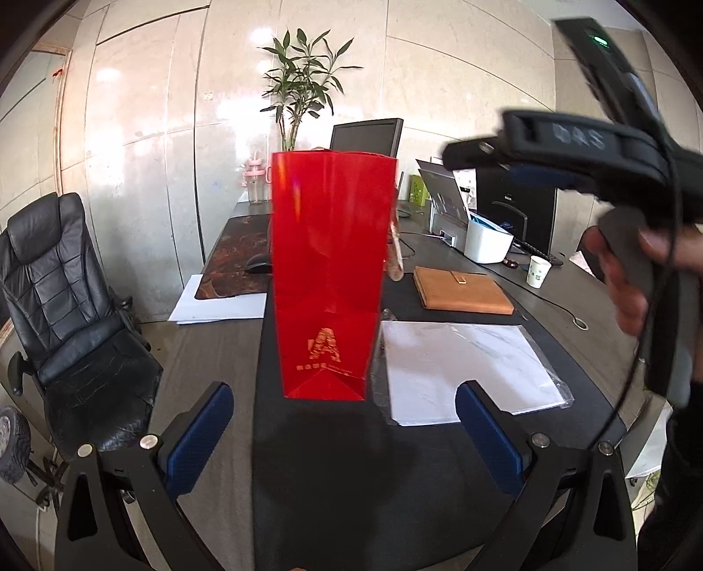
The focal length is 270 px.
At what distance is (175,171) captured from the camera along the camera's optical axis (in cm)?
111.1

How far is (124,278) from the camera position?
1317 millimetres

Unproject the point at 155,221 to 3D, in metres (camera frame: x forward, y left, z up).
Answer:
(1.218, 1.099, 0.483)

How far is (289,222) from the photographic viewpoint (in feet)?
0.70

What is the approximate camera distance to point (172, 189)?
116.3 centimetres

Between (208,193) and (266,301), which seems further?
(208,193)

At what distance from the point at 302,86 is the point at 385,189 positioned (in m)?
1.28

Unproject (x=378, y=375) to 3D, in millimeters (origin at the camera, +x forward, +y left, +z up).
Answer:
(371, -45, -99)

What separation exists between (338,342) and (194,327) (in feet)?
1.00

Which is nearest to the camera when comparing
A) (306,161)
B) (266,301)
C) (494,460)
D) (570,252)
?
(494,460)

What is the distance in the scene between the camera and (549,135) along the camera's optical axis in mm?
66

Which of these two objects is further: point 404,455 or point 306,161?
point 404,455

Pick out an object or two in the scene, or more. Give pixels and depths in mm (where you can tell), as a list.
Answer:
- small paper cup (538, 271): 663 mm
- plastic sleeve (466, 369): 383 mm
- black office chair (66, 307)
- dark mat (352, 461): 263 mm
- tall red paper gift bag (327, 272): 246 mm
- brown notebook (462, 292): 551 mm

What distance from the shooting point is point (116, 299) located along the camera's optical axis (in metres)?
0.70

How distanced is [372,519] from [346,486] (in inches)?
1.88

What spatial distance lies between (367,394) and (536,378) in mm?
292

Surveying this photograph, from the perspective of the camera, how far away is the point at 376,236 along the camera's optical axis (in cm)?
22.3

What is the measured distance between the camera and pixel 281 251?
226 mm
